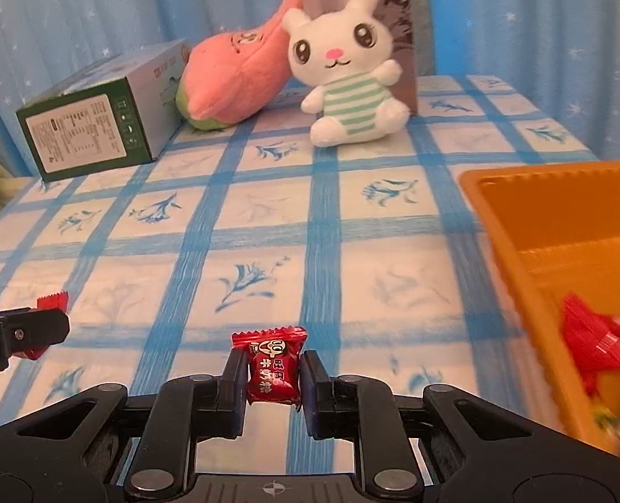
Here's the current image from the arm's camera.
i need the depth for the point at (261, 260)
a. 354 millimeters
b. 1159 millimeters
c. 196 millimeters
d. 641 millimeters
a.
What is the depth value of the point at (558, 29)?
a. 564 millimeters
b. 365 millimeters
a.
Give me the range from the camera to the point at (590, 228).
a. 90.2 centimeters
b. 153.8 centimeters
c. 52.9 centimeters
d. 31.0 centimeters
d.
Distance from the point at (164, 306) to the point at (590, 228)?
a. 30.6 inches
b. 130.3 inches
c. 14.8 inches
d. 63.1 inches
c.
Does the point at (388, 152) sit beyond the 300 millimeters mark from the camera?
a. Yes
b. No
a.
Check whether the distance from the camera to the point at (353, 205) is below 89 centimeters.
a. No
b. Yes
b.
